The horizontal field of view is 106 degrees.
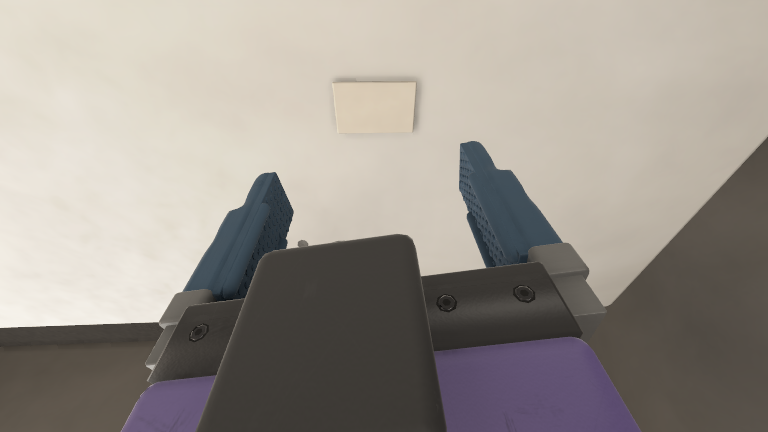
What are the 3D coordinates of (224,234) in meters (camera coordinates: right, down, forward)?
(-0.064, 0.007, 0.116)

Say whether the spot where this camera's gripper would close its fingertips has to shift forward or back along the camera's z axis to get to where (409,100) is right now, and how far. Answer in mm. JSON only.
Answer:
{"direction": "forward", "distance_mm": 92}

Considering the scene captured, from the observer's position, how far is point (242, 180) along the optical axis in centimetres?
29.9

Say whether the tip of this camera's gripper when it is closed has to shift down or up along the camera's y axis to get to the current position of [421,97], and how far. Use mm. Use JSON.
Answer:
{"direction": "up", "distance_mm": 83}

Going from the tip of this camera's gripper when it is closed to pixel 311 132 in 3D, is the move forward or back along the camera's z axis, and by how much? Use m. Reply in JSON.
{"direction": "forward", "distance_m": 0.111}

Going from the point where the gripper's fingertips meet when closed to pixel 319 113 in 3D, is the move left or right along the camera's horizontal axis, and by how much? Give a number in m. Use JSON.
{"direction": "left", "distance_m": 0.050}

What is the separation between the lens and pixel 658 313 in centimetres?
116.9

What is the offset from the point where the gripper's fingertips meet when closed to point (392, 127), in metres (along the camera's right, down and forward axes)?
(0.015, -0.061, 0.108)

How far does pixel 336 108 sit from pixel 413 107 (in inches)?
2.63

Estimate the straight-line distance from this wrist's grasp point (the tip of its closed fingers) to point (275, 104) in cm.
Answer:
14.8

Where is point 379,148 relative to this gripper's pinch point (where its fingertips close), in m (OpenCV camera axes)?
(0.003, -0.046, 0.124)

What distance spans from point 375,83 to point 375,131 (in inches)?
1.64

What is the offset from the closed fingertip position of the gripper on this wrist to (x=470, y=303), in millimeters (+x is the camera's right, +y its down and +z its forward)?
(27, 40, -90)

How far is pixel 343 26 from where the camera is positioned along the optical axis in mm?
215

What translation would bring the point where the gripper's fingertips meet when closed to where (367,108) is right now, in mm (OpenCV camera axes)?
(-7, -74, 95)

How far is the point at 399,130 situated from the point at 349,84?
0.059 m

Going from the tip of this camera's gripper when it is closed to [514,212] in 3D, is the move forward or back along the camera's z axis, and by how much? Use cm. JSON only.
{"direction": "back", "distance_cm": 5.7}

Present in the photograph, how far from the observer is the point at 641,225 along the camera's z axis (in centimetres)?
36.7

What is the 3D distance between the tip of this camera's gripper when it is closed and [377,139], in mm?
129

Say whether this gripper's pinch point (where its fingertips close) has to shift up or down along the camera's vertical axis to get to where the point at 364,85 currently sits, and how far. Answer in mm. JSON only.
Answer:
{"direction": "up", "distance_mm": 88}
